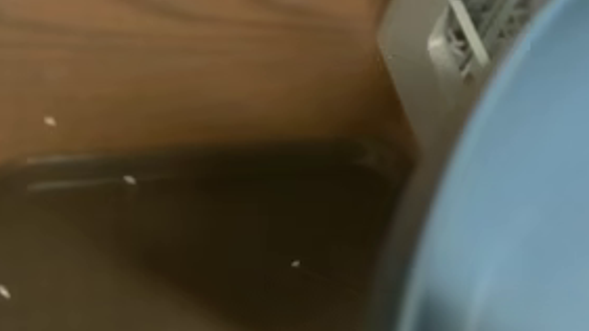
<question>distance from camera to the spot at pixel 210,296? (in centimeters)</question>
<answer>I'd say 42.1 centimeters.</answer>
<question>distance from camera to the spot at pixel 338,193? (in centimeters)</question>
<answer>I'd say 47.5 centimeters.</answer>
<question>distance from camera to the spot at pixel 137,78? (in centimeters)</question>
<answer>I'd say 49.7 centimeters.</answer>
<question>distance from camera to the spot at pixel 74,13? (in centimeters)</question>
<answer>I'd say 51.7 centimeters.</answer>
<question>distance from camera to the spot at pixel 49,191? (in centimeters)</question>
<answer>I'd say 44.2 centimeters.</answer>
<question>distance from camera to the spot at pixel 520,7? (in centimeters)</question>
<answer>I'd say 56.4 centimeters.</answer>
